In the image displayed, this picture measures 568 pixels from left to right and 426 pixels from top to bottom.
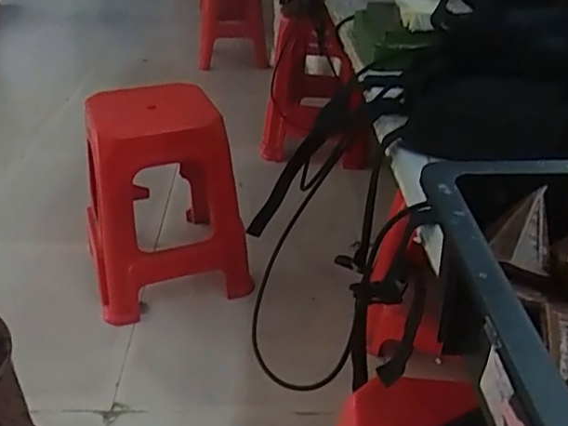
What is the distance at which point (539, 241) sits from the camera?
0.346 m

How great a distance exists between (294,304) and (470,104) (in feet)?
3.115

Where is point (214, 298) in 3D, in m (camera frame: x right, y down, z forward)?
(-0.171, 0.208, 1.397)

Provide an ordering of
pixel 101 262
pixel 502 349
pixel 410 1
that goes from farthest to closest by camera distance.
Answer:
pixel 101 262 > pixel 410 1 > pixel 502 349

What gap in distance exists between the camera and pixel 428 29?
0.775 meters

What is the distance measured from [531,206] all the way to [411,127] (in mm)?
344

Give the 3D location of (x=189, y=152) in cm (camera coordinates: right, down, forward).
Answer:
(-21.2, -13.6, 127.4)

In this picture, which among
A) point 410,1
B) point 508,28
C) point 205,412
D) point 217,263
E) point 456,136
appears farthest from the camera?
point 217,263

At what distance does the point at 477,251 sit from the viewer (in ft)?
0.962

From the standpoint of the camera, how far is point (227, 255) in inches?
60.48

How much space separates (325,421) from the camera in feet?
3.688

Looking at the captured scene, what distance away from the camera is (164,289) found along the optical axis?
1.408 meters

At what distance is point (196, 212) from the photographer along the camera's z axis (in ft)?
5.398

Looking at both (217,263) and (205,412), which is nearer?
(205,412)

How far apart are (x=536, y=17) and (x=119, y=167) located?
0.896 m

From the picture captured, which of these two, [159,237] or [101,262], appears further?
[159,237]

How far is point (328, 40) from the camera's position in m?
1.556

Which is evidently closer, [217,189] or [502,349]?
[502,349]

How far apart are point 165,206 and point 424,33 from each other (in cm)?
100.6

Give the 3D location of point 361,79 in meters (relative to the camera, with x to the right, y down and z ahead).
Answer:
(0.108, -0.187, 0.812)

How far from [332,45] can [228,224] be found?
56.0 cm

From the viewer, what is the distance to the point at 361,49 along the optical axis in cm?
86.0

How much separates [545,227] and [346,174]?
1714mm
